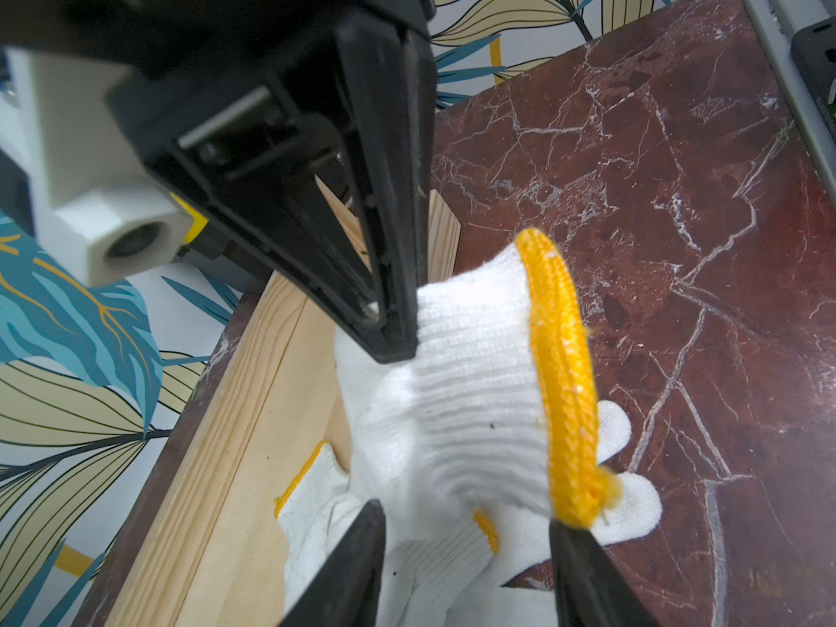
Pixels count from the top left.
the raised cuff at x=555, y=381 left-right offset = right: 1.9 centimeters
the raised cuff at x=555, y=381 distance from viewpoint = 7.4 centimeters
